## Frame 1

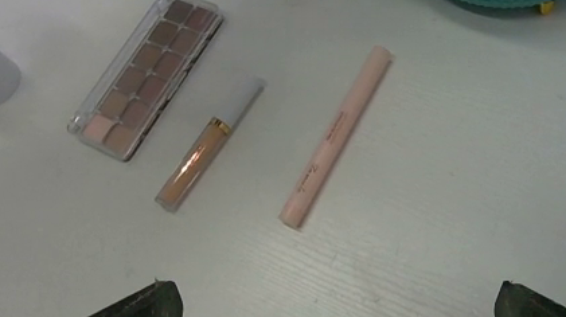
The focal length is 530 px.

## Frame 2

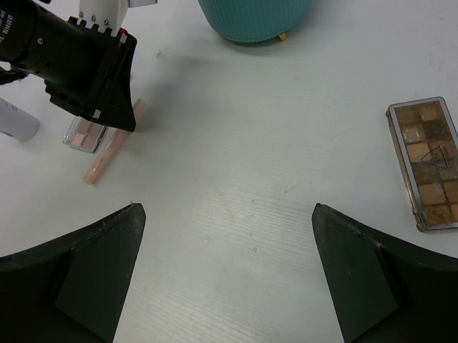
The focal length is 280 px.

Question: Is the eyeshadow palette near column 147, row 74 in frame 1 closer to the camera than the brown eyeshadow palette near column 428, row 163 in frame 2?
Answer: No.

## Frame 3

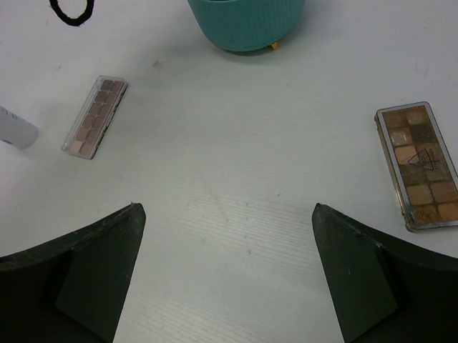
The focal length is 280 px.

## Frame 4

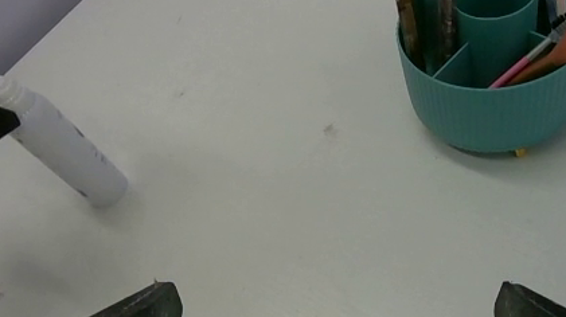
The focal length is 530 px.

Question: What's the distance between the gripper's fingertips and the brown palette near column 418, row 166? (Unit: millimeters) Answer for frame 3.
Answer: About 227 mm.

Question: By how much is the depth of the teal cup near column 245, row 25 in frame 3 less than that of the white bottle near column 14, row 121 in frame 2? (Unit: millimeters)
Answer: 71 mm.

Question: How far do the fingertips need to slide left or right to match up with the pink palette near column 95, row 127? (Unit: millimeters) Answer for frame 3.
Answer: 190 mm to the left.

